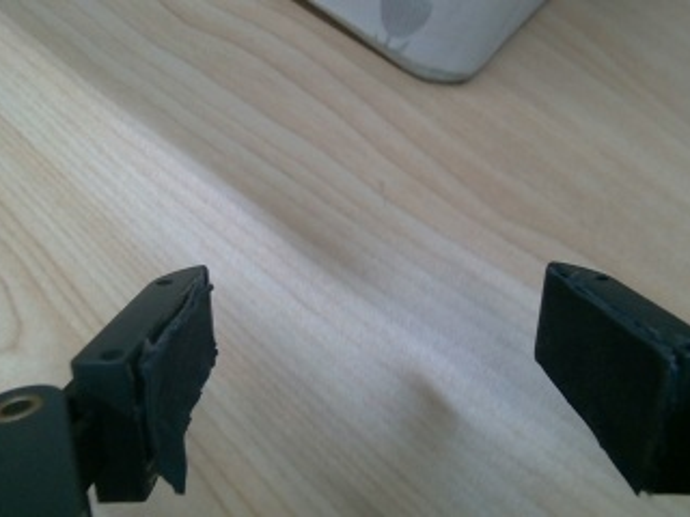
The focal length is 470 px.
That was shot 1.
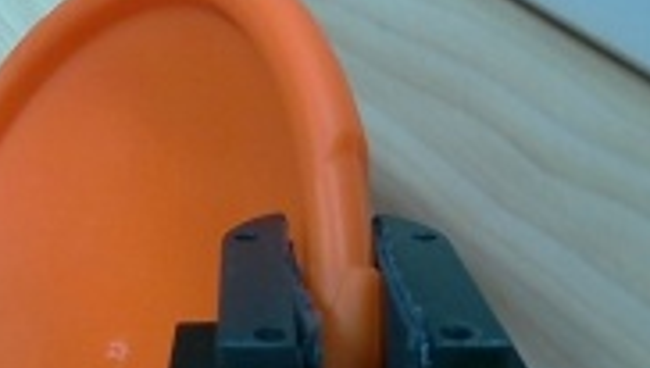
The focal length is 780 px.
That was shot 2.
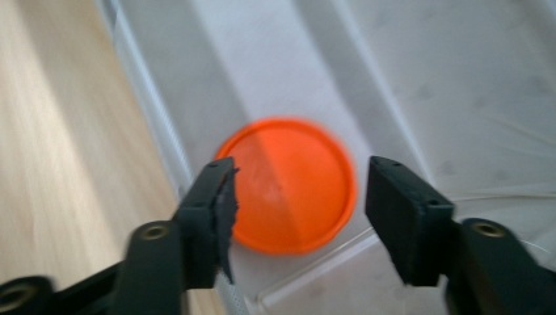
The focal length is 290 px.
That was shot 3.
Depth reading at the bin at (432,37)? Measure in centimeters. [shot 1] In camera coordinates, the bin at (432,37) has a depth of 15.9 cm.
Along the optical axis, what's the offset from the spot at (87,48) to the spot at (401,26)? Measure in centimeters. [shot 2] From the camera, the spot at (401,26) is more distant than the spot at (87,48) by 4.8 cm.
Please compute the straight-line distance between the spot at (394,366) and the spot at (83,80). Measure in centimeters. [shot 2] The distance separating the spot at (394,366) and the spot at (83,80) is roughly 13.4 cm.
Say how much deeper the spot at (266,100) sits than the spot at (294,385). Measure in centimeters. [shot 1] From the viewpoint, the spot at (266,100) is farther than the spot at (294,385) by approximately 3.8 cm.
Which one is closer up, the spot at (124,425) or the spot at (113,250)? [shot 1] Between the spot at (113,250) and the spot at (124,425), the nearer to the camera turns out to be the spot at (124,425).
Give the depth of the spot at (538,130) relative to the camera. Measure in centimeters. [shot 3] From where the picture was taken, the spot at (538,130) is about 23.8 cm away.
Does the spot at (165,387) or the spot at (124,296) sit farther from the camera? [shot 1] Of the spot at (165,387) and the spot at (124,296), the one with the larger depth is the spot at (124,296).
